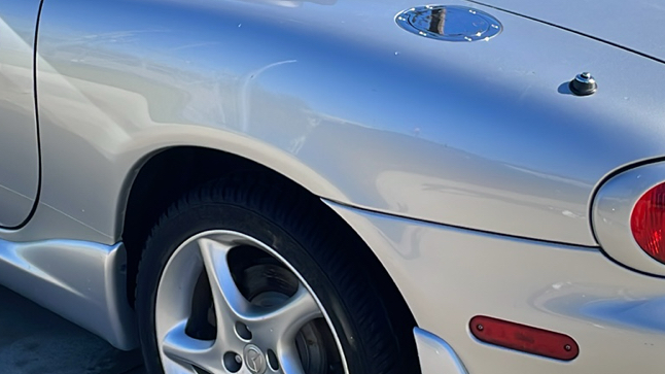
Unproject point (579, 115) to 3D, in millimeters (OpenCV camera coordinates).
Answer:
(400, -115, 2257)

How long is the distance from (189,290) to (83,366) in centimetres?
70

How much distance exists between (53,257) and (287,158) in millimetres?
866

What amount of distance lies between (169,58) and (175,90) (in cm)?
7

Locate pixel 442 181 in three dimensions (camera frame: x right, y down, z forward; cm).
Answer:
(18, -1, 232)

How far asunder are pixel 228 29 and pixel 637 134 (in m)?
0.84

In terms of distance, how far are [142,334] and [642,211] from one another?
4.02 ft

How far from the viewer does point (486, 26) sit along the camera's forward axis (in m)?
2.50

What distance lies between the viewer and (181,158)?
2.84 meters

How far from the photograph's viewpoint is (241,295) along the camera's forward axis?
2818 millimetres

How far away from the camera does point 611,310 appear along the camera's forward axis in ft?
7.34

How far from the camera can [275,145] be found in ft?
8.26

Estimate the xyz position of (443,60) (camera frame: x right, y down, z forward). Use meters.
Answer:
(0.19, -0.22, 2.41)

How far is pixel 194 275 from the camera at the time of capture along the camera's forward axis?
2.90 meters

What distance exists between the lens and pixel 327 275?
2.51 metres

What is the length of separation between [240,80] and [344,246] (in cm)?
36

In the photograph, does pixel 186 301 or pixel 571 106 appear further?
pixel 186 301

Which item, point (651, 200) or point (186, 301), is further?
point (186, 301)

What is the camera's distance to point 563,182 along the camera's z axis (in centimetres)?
223

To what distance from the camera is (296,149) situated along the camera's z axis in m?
2.48
